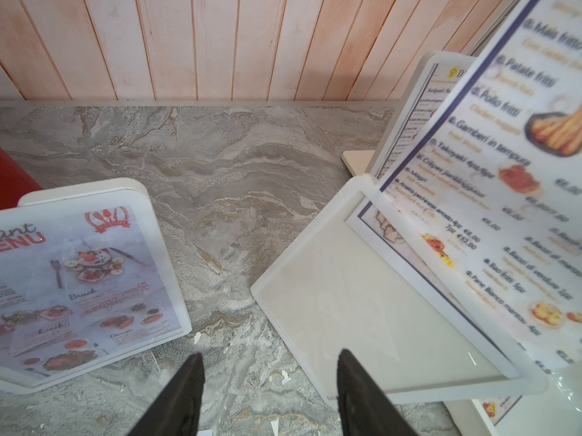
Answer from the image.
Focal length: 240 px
What is the distance between the camera and pixel (132, 107)? Measure in metres. Answer: The camera is 0.397m from pixel (132, 107).
which is deeper pixel (487, 333) or the Special Menu located at (127, 189) Answer: I think pixel (487, 333).
What's the camera's distance to pixel (125, 297)? Measure in metres. Answer: It's 0.183m away.
Looking at this photo, what's the depth of pixel (298, 142)? Measure in metres. Answer: Around 0.467m.
ok so pixel (350, 367) and pixel (213, 171), which one is further away from the camera in this shot Answer: Pixel (213, 171) is more distant.
Estimate depth: pixel (301, 185). Measure in metres. Answer: Pixel (301, 185) sits about 0.428m away.
